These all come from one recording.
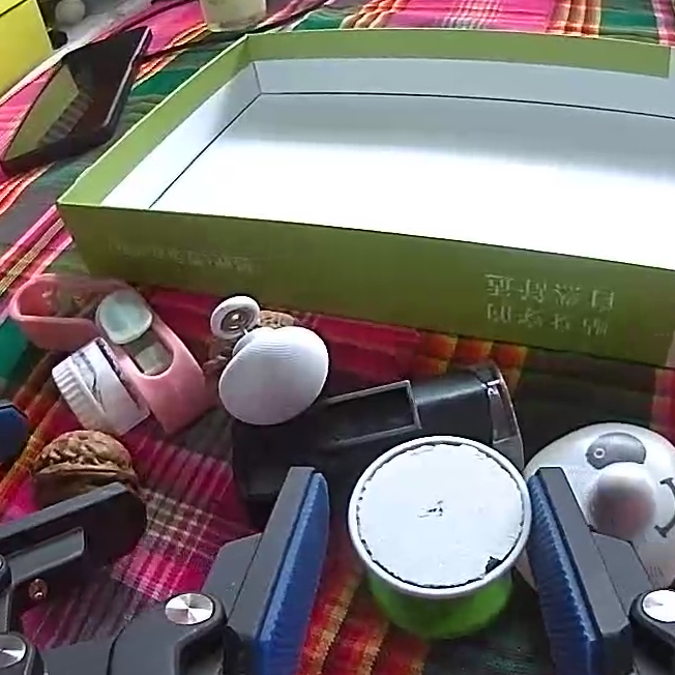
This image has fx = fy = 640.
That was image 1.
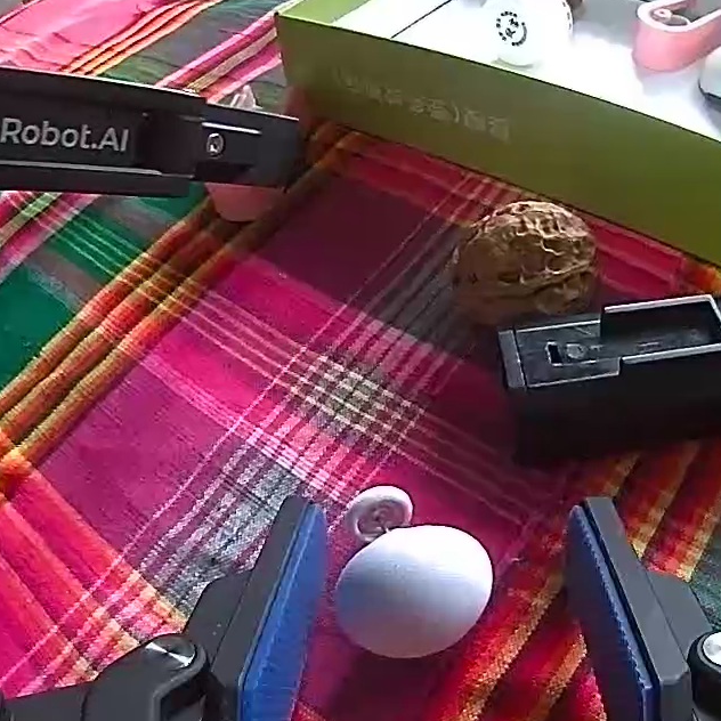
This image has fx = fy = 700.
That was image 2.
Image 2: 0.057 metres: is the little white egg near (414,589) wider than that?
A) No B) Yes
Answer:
A
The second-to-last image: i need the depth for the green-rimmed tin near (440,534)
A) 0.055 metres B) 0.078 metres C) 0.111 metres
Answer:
C
